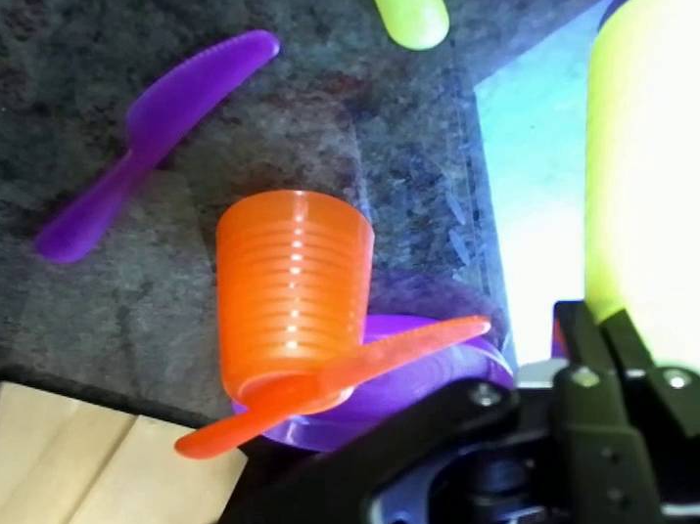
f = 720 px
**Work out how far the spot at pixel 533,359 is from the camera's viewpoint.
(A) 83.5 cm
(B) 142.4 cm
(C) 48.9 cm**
C

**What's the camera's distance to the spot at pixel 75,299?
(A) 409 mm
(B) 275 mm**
A

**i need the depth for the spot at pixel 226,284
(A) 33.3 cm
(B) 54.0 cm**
A

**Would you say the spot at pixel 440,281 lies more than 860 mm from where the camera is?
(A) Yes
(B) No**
B

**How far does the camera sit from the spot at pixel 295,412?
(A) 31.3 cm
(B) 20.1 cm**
A

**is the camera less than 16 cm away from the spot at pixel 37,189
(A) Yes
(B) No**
B

